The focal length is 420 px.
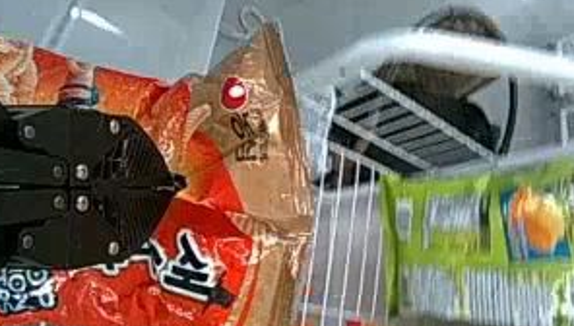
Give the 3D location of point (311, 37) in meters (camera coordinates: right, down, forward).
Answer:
(0.086, -0.438, 1.502)

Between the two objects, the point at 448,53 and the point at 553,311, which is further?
the point at 553,311

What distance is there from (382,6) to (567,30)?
681 mm

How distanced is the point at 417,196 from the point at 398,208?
0.083 ft

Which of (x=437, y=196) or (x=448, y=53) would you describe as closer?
(x=448, y=53)

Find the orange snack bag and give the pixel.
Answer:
[220, 187]

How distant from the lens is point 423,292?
1.361ft

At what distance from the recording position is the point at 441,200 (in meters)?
0.407

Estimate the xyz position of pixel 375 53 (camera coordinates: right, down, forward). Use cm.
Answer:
(5.9, -7.3, 28.5)

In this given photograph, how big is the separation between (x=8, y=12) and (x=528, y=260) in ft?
4.275

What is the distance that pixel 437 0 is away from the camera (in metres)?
1.439

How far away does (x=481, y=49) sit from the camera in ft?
0.878

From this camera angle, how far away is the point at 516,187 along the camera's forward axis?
0.363m

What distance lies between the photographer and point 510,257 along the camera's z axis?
0.359 meters

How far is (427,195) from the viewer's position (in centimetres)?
41.8

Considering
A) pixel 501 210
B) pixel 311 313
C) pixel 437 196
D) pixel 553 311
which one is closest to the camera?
pixel 553 311

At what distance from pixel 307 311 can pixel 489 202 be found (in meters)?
0.308

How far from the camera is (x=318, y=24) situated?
147.2 cm
